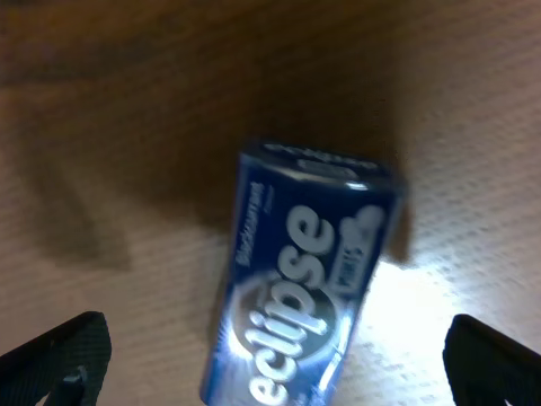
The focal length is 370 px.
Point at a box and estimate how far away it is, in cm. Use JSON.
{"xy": [318, 196], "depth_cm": 7.9}
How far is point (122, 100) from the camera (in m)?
0.095
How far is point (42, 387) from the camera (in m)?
0.072
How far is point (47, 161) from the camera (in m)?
0.101
